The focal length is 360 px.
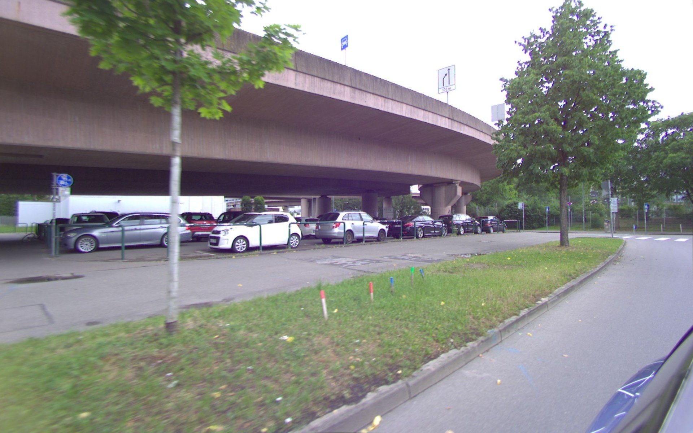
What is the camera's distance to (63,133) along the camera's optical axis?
1225cm

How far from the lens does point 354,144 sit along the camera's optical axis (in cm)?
2199

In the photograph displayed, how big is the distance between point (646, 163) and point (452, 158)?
84.0ft

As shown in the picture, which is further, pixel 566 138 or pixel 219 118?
pixel 566 138

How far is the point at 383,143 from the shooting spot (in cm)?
2408

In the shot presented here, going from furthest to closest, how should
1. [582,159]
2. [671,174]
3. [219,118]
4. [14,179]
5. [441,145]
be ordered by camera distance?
[671,174] → [441,145] → [14,179] → [582,159] → [219,118]

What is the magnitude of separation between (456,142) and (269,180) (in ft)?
51.0

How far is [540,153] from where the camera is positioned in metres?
12.6

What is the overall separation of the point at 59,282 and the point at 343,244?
9.95 metres

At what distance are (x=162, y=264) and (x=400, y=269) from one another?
6610 mm

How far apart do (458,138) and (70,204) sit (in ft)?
141

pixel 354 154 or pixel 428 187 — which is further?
pixel 428 187

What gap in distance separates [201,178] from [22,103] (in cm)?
1516

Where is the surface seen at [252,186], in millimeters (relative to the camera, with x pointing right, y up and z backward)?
(-8081, 2213, -32332)

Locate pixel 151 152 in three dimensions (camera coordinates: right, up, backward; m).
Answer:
(-7.48, 2.27, -14.05)

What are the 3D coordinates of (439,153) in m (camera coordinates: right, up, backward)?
(8.22, 4.78, -30.33)

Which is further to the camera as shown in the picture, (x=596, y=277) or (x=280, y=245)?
(x=280, y=245)

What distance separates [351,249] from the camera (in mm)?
13632

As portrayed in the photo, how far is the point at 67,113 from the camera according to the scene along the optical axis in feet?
40.4

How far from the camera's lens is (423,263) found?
9.04m

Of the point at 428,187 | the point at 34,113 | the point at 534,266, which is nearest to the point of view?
the point at 534,266

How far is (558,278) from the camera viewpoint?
7280 millimetres

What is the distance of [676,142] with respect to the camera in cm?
3689
